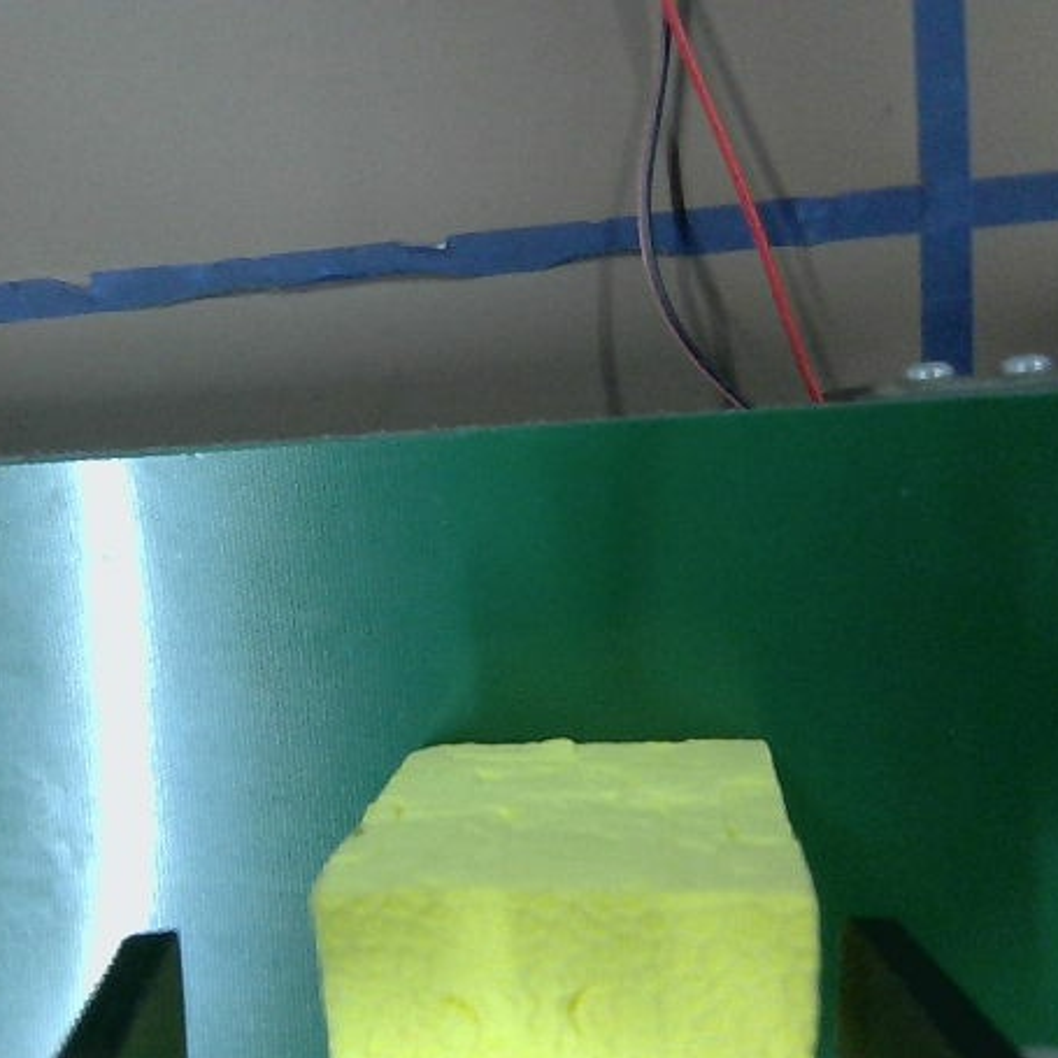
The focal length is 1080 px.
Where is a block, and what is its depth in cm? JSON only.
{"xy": [566, 928], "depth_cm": 12.8}
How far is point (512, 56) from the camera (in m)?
0.238
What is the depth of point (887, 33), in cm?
22.2
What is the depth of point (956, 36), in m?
0.219
